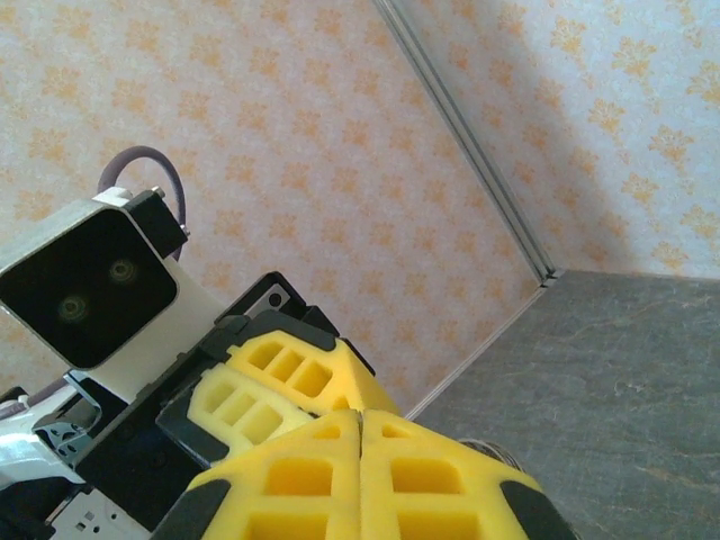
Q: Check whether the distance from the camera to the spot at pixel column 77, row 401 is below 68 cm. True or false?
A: true
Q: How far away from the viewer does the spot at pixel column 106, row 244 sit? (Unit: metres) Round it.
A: approximately 0.14 m
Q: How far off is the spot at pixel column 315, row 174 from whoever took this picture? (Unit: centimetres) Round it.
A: approximately 80 cm
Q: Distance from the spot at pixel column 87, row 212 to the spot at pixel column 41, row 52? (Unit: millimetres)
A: approximately 710 mm
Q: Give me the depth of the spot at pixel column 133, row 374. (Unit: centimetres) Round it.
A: approximately 16 cm
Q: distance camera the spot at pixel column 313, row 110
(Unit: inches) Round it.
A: approximately 31 in
